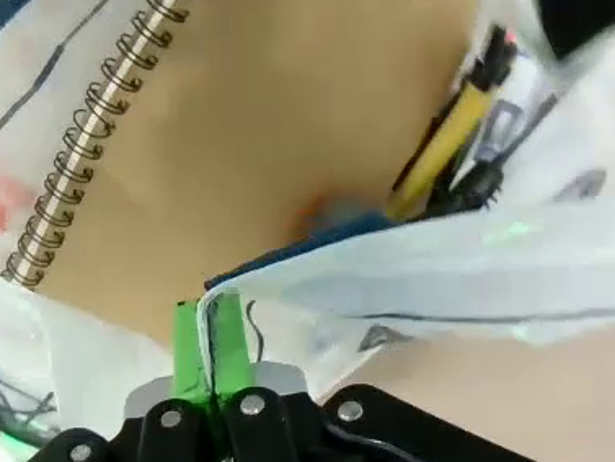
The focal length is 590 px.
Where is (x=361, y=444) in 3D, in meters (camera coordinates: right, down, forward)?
(0.010, 0.037, 0.097)

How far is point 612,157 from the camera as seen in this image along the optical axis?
1.066 ft

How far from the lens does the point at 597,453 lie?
0.404 metres

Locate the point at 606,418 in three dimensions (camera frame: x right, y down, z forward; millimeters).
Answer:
(226, 144, 393)

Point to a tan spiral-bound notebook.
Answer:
(225,88)

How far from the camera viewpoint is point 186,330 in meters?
0.133

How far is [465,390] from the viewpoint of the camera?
39.5 cm

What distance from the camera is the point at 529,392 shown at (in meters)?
0.389

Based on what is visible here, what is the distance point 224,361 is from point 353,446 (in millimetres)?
36

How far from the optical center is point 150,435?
9.5 centimetres

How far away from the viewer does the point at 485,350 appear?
15.12 inches

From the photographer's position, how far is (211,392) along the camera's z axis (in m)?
0.113
